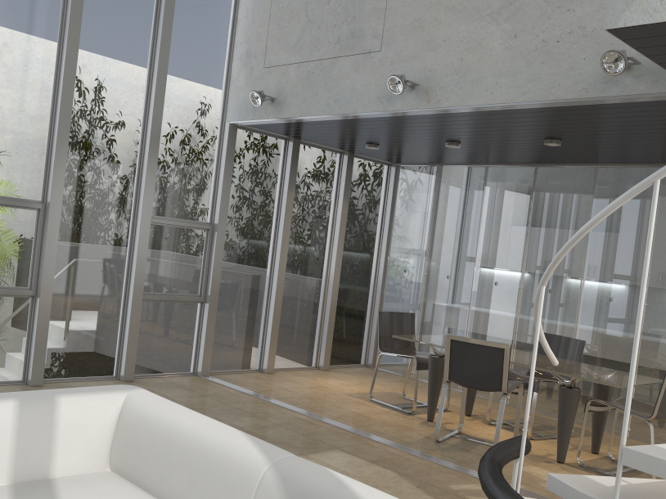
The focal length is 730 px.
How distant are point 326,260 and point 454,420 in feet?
8.98

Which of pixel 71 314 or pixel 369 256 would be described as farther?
pixel 369 256

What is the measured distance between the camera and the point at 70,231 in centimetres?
654

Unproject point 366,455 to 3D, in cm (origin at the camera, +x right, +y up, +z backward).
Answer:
(25, -155, -544)

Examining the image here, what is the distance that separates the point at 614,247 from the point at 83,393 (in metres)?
5.80

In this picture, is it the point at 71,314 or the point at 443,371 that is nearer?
the point at 443,371

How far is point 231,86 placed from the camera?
760 cm

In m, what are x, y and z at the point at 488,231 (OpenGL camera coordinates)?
(1.80, 0.20, -8.53)

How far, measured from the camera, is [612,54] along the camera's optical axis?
179 inches

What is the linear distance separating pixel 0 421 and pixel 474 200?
6.58 metres

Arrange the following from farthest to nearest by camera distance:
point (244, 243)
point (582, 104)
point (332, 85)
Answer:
point (244, 243) > point (332, 85) > point (582, 104)

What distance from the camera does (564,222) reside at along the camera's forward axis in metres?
7.87

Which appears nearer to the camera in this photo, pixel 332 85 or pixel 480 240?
pixel 332 85

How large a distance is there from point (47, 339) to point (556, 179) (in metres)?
5.45

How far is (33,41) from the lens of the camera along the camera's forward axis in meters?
6.17

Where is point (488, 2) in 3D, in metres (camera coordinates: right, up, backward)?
(1.15, 1.83, -5.47)

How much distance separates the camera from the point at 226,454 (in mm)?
2841

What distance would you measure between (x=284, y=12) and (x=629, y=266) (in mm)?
4232

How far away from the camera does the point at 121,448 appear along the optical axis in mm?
3286

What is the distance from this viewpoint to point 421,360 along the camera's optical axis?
7093mm

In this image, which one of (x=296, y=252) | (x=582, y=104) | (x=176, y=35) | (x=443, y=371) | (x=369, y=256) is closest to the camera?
(x=582, y=104)

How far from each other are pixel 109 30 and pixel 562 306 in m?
5.34

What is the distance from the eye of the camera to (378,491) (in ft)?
8.13
